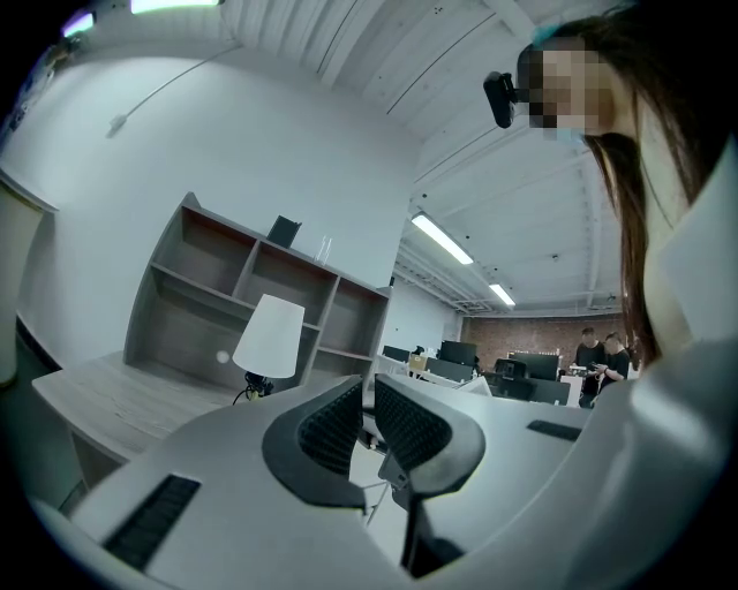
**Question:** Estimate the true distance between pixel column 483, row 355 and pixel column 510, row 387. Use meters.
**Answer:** Roughly 4.53 m.

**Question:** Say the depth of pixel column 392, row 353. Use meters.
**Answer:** It's 3.51 m away.

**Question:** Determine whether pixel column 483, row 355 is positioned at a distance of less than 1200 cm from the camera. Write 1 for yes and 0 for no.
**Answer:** 1

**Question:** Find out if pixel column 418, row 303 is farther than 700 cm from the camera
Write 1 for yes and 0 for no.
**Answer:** 0

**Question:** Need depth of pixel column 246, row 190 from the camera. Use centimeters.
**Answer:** 59 cm or so.

